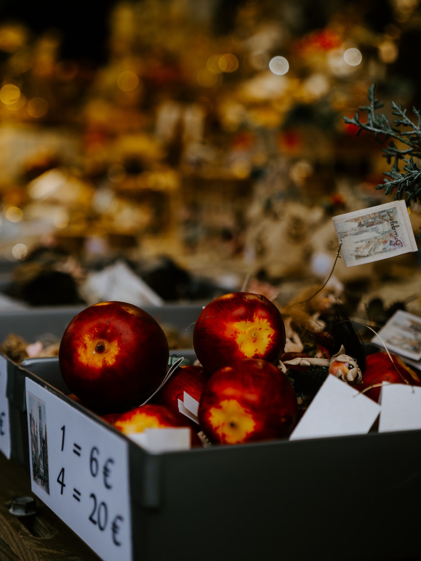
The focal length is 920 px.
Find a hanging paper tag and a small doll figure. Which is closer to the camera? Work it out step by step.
Hanging paper tag: pixel (336, 412), depth ≈ 57.7 cm
Small doll figure: pixel (332, 364), depth ≈ 64.5 cm
Comparison: 57.7 < 64.5
Answer: hanging paper tag
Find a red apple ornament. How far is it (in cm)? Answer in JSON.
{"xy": [113, 355], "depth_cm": 62.1}
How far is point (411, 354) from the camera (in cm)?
77.6
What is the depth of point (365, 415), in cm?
58.1
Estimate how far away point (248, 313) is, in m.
0.642
